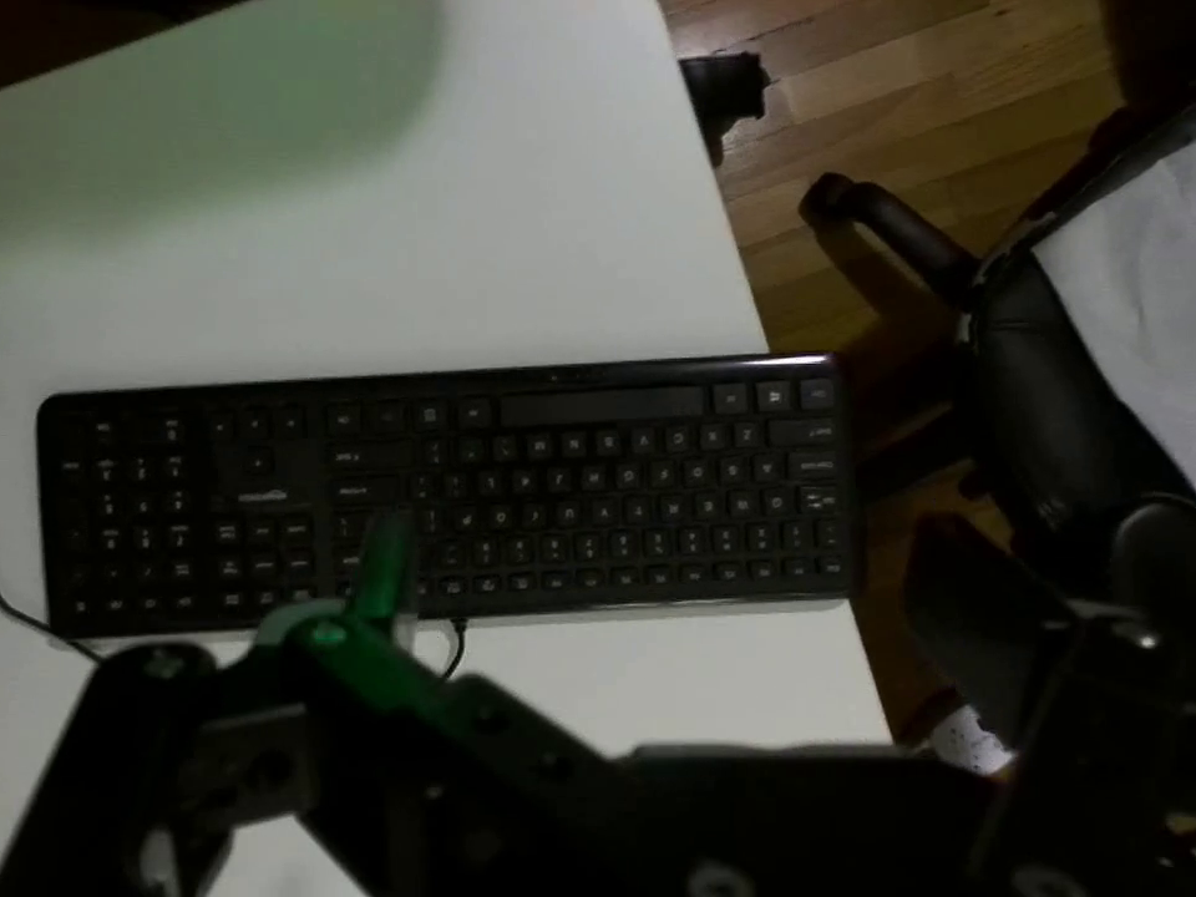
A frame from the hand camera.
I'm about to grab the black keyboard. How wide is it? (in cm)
Roughly 13.4 centimetres.
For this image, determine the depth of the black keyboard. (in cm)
Roughly 50.2 centimetres.
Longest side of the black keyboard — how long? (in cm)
Roughly 44.9 centimetres.
